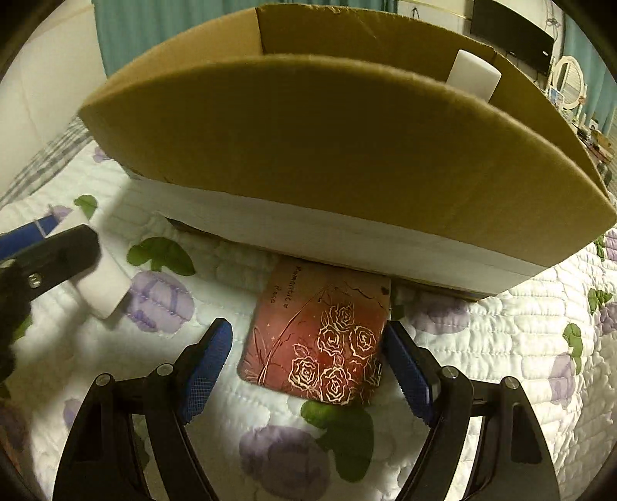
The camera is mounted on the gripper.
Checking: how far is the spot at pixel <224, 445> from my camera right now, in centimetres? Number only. 8.4
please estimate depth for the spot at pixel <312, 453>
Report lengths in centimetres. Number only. 8.5
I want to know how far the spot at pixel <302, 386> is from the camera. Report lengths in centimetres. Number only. 9.6
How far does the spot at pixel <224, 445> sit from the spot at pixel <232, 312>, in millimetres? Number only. 71
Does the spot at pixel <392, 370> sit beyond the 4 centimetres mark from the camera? Yep.
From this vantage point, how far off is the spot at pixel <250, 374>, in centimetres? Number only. 9.9
